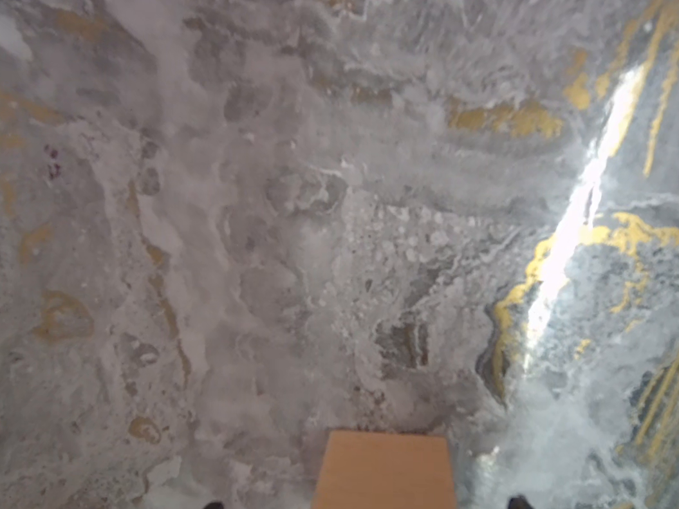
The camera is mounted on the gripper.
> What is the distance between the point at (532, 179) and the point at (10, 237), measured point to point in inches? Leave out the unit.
4.9
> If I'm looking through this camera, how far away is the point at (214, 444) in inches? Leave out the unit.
4.6
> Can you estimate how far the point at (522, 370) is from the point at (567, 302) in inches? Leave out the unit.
0.7
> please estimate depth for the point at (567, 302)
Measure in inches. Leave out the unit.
3.7
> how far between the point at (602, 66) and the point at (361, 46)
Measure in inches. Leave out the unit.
1.9
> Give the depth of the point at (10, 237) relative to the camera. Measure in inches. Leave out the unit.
4.4
